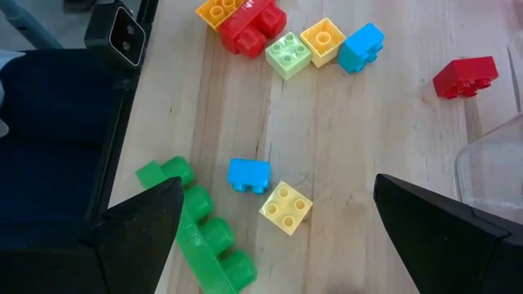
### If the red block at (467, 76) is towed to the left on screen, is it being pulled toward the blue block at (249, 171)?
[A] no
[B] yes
[B] yes

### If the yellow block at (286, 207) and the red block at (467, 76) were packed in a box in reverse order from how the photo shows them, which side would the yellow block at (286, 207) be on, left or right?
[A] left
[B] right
[B] right

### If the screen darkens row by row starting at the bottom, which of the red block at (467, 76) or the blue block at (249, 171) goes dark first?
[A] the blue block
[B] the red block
[A] the blue block

